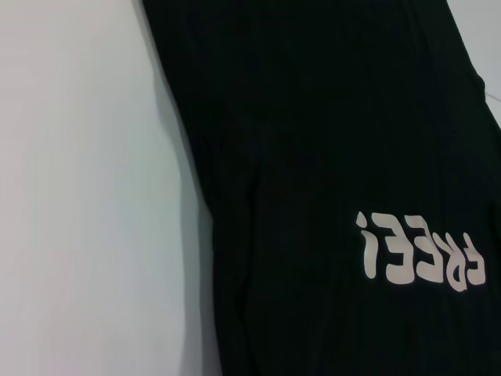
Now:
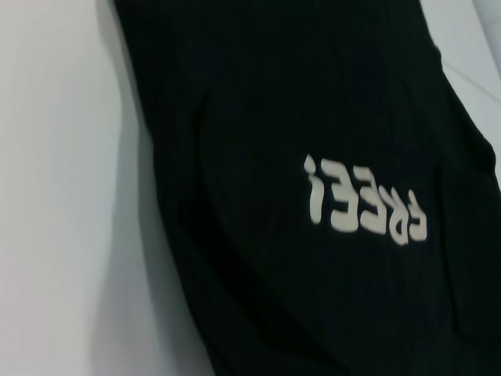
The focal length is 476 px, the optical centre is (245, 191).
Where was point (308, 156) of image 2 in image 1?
[359, 212]
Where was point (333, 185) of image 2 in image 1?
[387, 238]
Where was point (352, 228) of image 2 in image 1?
[408, 280]
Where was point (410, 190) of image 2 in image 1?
[465, 233]
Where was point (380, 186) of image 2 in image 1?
[434, 233]
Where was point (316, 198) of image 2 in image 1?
[370, 254]
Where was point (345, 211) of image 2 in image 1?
[400, 263]
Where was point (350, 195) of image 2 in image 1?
[404, 246]
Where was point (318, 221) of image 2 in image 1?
[372, 277]
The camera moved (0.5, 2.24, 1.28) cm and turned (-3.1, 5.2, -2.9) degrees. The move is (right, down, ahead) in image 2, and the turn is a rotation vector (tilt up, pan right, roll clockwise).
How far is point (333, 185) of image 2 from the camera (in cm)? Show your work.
Same point in image 1: (387, 238)
Lens distortion: small
With the camera's turn undone = (387, 238) rotated by (3.1, -5.2, 2.9) degrees = (339, 217)
Shift in y = 217 − 185 = 32 px
Pixels from centre = 217 − 191 = 26 px
Depth = (focal length × move down − pixels from centre × move ahead) ÷ shift = (476 × 2.24 − 26 × 1.28) ÷ 32 = (1066.24 − 33.28) ÷ 32 = 1032.96 ÷ 32 = 32.3 cm
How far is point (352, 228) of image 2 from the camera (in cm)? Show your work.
Same point in image 1: (408, 280)
Lens distortion: small
With the camera's turn undone = (408, 280) rotated by (3.1, -5.2, 2.9) degrees = (356, 258)
Shift in y = 258 − 228 = 30 px
Pixels from centre = 258 − 191 = 67 px
Depth = (focal length × move down − pixels from centre × move ahead) ÷ shift = (476 × 2.24 − 67 × 1.28) ÷ 30 = (1066.24 − 85.76) ÷ 30 = 980.48 ÷ 30 = 32.7 cm
